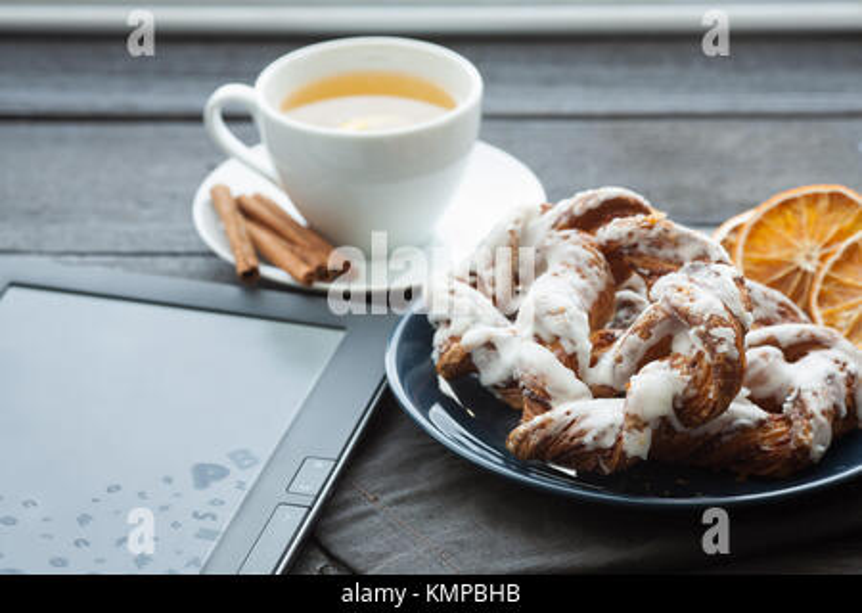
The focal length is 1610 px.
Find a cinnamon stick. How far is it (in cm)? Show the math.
Pixel: (294, 234)
Edge pixels: (240, 196), (341, 272)
Apparent span = sqrt((341 - 240)^2 + (272 - 196)^2) = 126 px
Real span: about 5.4 cm
Distance from the camera = focal length * real span / apparent span = 1610 * 5.4 / 126 = 69.0 cm
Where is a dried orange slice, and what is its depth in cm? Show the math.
Pixel: (730, 232)
Edge pixels: (723, 246), (744, 211)
Apparent span = sqrt((744 - 723)^2 + (246 - 211)^2) = 41 px
Real span: about 1.6 cm
Distance from the camera = focal length * real span / apparent span = 1610 * 1.6 / 41 = 62.8 cm
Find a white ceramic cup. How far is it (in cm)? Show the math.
Pixel: (359, 159)
Edge pixels: (204, 119), (468, 154)
Apparent span = sqrt((468 - 204)^2 + (154 - 119)^2) = 266 px
Real span: about 11.1 cm
Distance from the camera = focal length * real span / apparent span = 1610 * 11.1 / 266 = 67.2 cm
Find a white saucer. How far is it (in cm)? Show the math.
Pixel: (453, 230)
Edge pixels: (196, 227), (544, 200)
Apparent span = sqrt((544 - 196)^2 + (227 - 200)^2) = 349 px
Real span: about 15.4 cm
Distance from the camera = focal length * real span / apparent span = 1610 * 15.4 / 349 = 71.0 cm
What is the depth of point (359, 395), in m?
0.588
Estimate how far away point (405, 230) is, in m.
0.682
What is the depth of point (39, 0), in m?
0.898
